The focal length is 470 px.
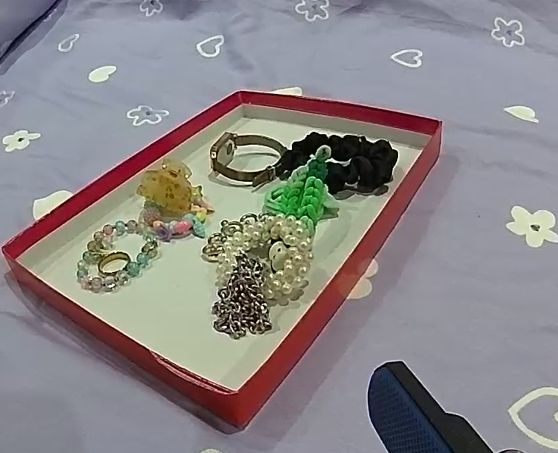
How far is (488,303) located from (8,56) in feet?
2.453

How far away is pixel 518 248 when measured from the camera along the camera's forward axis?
0.281 m

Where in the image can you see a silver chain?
[241,308]

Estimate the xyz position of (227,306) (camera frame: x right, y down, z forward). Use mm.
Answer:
(-27, 43, 249)

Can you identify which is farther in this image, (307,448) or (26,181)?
(26,181)

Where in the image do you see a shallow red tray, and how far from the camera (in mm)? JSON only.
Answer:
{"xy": [120, 338], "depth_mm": 214}

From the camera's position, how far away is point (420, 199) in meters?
0.329

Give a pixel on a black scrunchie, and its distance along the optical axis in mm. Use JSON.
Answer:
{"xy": [349, 154], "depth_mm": 362}

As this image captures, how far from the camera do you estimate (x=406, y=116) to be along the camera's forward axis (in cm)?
37.8

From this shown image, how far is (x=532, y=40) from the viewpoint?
46.2cm

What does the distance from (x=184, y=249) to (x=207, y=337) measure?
0.082 metres

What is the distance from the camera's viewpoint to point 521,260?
0.273 meters

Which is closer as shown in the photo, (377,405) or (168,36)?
(377,405)

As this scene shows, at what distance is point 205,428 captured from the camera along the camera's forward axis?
0.190m

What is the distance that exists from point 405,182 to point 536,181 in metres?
0.126

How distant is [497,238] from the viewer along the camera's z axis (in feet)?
0.951

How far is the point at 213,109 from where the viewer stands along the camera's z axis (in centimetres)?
43.5

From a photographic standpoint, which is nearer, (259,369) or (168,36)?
(259,369)

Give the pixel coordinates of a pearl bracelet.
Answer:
[274,256]

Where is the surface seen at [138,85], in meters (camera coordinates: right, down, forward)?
(-0.159, -0.166, 0.509)

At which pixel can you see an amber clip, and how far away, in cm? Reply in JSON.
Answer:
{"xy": [166, 184], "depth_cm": 32.8}

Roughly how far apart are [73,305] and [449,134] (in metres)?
0.327
